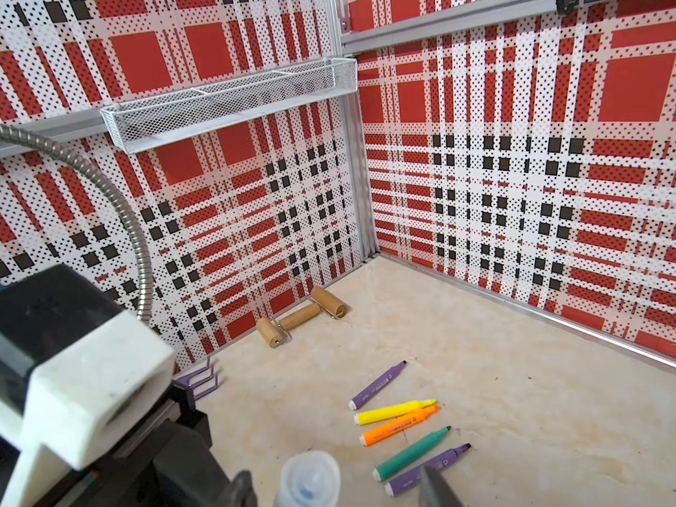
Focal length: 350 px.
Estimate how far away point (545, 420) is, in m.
0.47
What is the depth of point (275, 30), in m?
0.65
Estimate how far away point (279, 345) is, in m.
0.69
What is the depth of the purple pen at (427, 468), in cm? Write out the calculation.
True span ≈ 12.3 cm
Edge pixels: (386, 492), (470, 445)
Apparent span = √((470 − 386)² + (492 − 445)²) = 96 px
Depth = focal length × true span ÷ apparent span = 350 × 12.3 ÷ 96 = 44.8 cm
